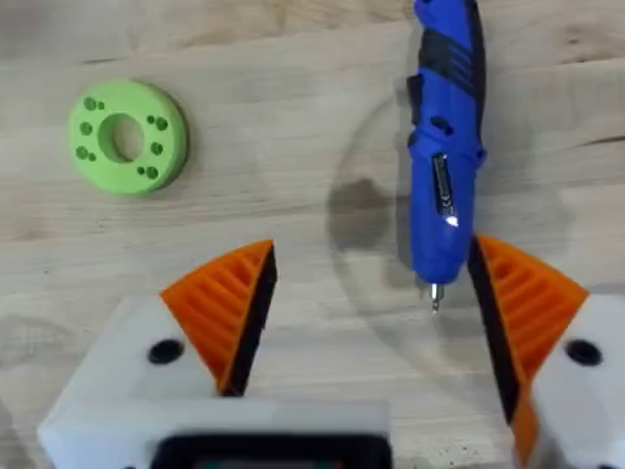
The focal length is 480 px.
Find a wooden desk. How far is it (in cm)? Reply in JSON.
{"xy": [263, 155], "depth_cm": 38.2}
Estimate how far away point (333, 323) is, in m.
0.401
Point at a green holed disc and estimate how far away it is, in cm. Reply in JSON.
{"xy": [129, 137], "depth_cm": 38.3}
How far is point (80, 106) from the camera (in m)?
0.364
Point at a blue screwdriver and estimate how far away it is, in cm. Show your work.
Position in the image: (444, 143)
Opposite edges: (408, 143), (481, 143)
Apparent span = 481 - 408 = 73 px
Physical span: about 5.1 cm
Distance from the camera = focal length * physical span / apparent span = 480 * 5.1 / 73 = 33.5 cm
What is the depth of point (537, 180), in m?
0.372
